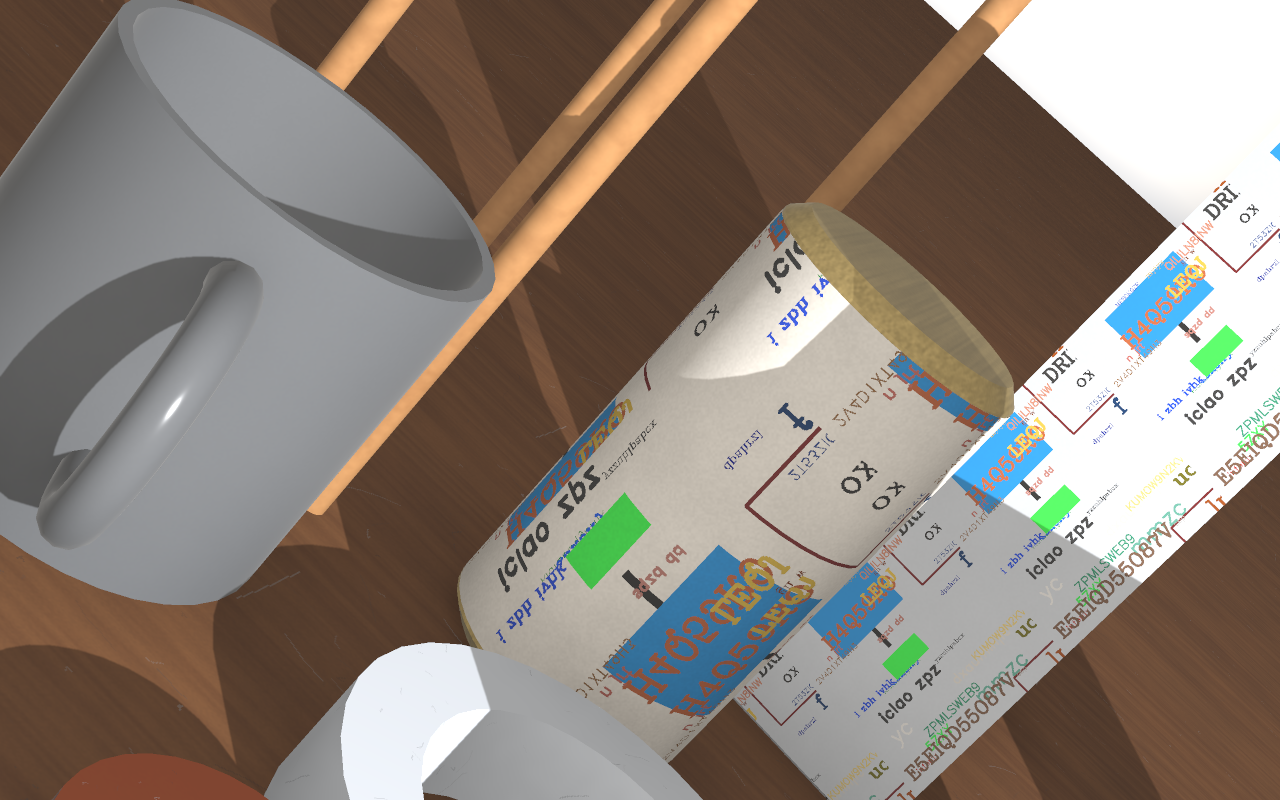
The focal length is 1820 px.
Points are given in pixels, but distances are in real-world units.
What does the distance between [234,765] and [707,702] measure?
120 millimetres

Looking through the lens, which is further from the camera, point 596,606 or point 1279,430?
point 1279,430

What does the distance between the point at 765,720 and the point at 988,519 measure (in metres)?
0.081

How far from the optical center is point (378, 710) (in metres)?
0.314

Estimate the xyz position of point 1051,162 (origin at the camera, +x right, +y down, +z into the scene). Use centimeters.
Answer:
(71.9, -41.5, 317.3)

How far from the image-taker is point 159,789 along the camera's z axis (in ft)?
0.876

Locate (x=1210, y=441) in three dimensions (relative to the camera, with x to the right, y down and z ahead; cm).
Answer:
(13.6, 1.0, 43.5)

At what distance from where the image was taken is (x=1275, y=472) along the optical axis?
1827 mm

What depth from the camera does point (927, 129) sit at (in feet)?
6.809

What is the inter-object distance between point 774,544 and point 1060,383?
0.108m

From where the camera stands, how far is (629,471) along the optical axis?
385 mm

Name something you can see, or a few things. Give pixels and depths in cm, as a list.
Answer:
- mug (175, 231): 30.1 cm

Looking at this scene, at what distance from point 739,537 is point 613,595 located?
0.030 m

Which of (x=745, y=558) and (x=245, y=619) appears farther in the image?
(x=745, y=558)

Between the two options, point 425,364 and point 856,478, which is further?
point 856,478

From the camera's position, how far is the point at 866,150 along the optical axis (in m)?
0.427

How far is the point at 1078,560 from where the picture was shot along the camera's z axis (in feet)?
1.468

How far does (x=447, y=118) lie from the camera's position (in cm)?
72.7
